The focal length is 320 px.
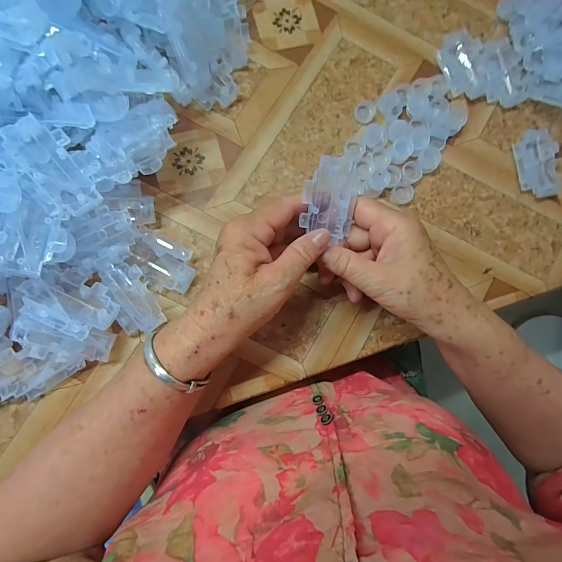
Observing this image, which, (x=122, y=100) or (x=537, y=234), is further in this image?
(x=537, y=234)

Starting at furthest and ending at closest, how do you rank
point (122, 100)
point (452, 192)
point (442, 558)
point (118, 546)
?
point (452, 192), point (122, 100), point (118, 546), point (442, 558)

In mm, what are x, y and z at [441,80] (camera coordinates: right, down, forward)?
(170, -212, 339)

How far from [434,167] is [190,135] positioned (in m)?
0.24

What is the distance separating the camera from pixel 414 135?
32.0 centimetres

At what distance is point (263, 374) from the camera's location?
29.1 centimetres

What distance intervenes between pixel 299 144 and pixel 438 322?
8.23 inches

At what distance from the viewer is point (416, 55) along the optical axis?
34.3cm

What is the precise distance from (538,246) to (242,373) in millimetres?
333

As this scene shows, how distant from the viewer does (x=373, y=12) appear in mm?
342

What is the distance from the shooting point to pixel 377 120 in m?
0.33

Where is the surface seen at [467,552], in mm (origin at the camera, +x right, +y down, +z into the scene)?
(95, 138, 162)

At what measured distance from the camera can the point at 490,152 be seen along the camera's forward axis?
0.35 meters

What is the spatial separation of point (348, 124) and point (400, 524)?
33.1 centimetres

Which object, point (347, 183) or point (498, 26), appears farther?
point (498, 26)

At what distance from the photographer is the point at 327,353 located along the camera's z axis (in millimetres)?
299

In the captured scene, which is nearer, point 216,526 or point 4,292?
point 216,526

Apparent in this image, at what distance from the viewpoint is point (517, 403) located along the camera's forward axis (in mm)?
259

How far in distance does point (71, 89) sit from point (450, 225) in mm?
345

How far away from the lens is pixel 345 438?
0.836ft

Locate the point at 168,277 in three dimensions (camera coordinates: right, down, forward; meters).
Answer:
(-0.101, -0.003, 0.289)

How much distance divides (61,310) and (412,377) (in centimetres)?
42.9

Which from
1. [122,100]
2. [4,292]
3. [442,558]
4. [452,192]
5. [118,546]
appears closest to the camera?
[442,558]
